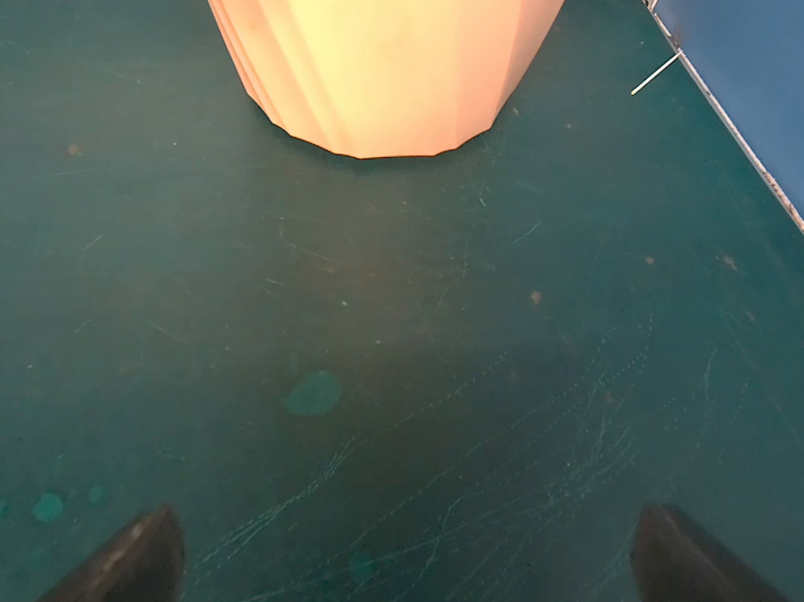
[INFO] remaining end effector advance to the flower pot located at [382, 2]: 126mm
[INFO] sideways and up-down gripper shift to the flower pot located at [382, 2]: left by 8mm; up by 88mm
